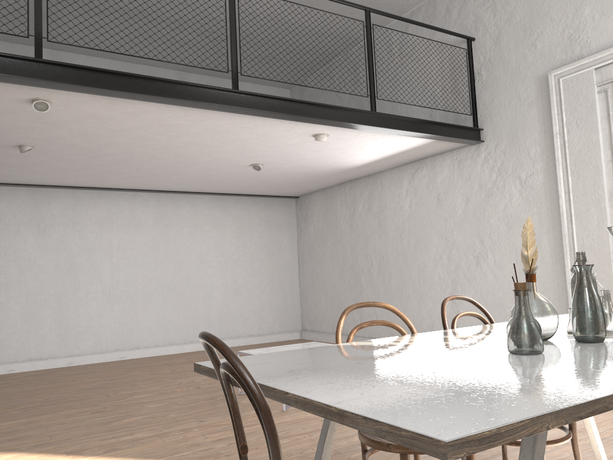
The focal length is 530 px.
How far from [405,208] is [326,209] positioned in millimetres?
1863

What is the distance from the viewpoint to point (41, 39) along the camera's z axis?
3615mm

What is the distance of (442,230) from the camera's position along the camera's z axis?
6436 mm

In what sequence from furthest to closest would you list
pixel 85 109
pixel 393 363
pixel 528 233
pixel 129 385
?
pixel 129 385 > pixel 85 109 > pixel 528 233 > pixel 393 363

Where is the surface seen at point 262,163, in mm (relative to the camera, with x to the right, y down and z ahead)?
(-540, -868, 6518)

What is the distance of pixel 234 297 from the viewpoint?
8.63 meters

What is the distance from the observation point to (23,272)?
707 cm

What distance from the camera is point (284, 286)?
9.14 meters

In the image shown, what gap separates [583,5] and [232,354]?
5.26 m

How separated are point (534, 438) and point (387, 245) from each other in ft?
20.3

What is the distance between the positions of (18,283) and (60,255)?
0.62 m

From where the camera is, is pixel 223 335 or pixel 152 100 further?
pixel 223 335

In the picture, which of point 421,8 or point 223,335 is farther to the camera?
point 223,335

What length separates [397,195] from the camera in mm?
7126

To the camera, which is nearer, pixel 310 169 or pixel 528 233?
pixel 528 233

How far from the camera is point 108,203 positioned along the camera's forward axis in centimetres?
773

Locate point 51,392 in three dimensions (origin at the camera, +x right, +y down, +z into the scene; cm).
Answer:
(-263, 162, 546)

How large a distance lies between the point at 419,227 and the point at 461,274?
2.90 ft

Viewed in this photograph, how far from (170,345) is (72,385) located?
2273mm

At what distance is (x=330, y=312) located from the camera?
8470 mm

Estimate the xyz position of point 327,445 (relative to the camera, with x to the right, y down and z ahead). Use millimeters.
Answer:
(68, 691, 1737)

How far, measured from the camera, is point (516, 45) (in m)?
5.56

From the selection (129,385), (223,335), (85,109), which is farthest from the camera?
(223,335)
